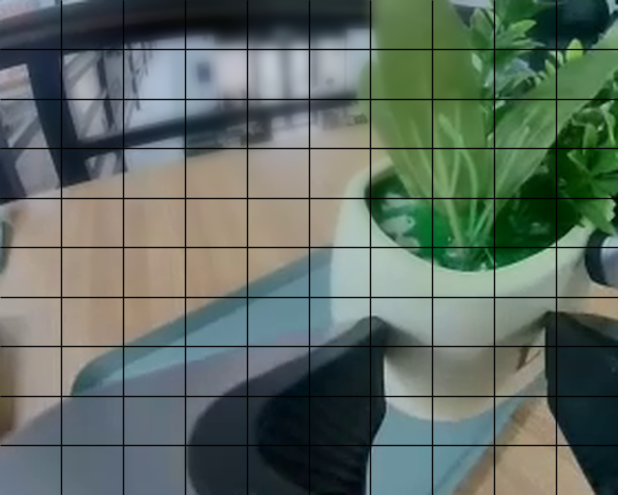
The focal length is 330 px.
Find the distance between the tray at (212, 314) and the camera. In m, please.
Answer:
approx. 0.343 m
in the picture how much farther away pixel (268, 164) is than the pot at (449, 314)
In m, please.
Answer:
approx. 0.479 m
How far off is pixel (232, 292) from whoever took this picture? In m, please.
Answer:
approx. 0.349 m
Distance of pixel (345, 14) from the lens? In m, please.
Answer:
approx. 0.597 m
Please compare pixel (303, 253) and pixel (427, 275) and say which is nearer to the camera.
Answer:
pixel (427, 275)
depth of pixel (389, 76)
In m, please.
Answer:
approx. 0.077 m
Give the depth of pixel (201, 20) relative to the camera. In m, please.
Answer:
approx. 0.535 m
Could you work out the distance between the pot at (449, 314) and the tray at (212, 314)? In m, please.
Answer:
approx. 0.288 m
